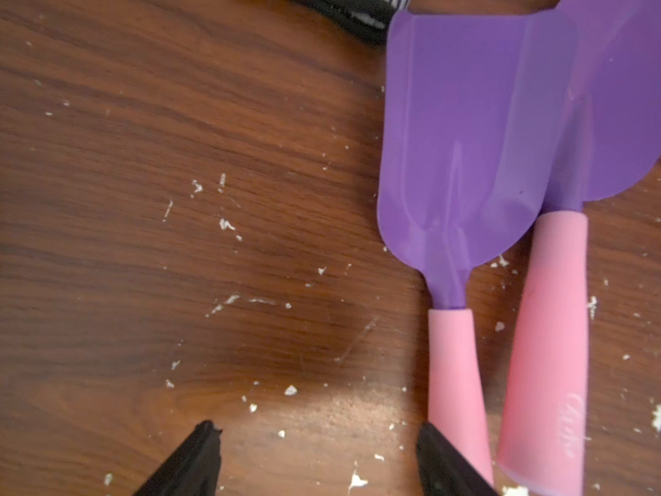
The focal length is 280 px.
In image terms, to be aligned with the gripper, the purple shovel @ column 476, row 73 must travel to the left.
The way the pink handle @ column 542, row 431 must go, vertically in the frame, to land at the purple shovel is up.
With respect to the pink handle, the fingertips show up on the left side of the frame.
